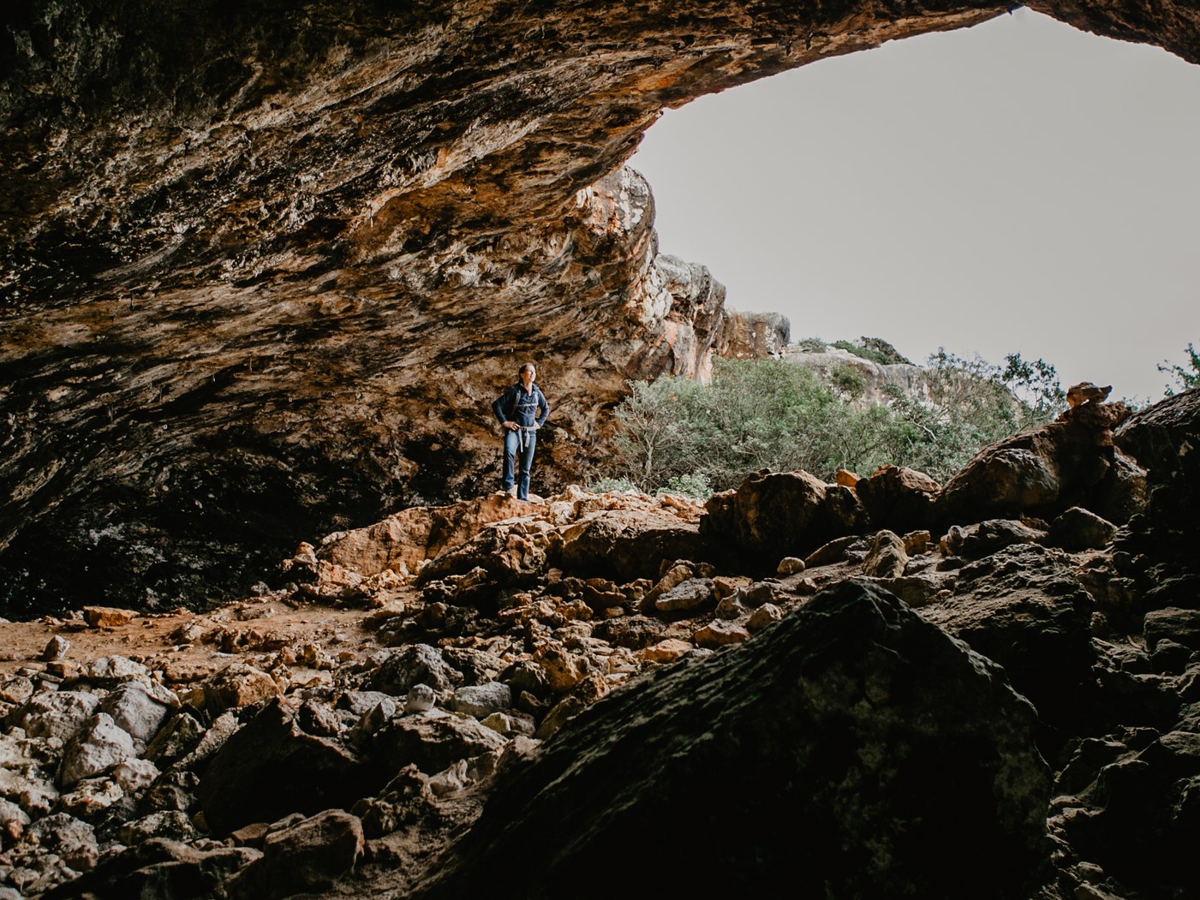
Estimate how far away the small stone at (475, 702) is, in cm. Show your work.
Edge pixels: (449, 705), (511, 694)
Actual size ≈ 32.1 cm
Size in pixels = √((511 - 449)² + (705 - 694)²) = 63 px
Focal length ≈ 790 px
Depth = focal length × actual size / size in pixels = 790 × 32.1 / 63 = 402.5 cm
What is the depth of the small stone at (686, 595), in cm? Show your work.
Edge pixels: (656, 599), (712, 593)
Actual size ≈ 37.3 cm
Size in pixels = √((712 - 656)² + (599 - 593)²) = 56 px
Depth = focal length × actual size / size in pixels = 790 × 37.3 / 56 = 526.2 cm
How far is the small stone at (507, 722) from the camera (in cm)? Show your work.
Edge pixels: (479, 722), (535, 727)
Actual size ≈ 26.6 cm
Size in pixels = √((535 - 479)² + (727 - 722)²) = 56 px
Depth = focal length × actual size / size in pixels = 790 × 26.6 / 56 = 375.2 cm
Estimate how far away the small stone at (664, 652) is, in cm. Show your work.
Edge pixels: (641, 660), (686, 640)
Actual size ≈ 27.3 cm
Size in pixels = √((686 - 641)² + (660 - 640)²) = 49 px
Depth = focal length × actual size / size in pixels = 790 × 27.3 / 49 = 440.1 cm
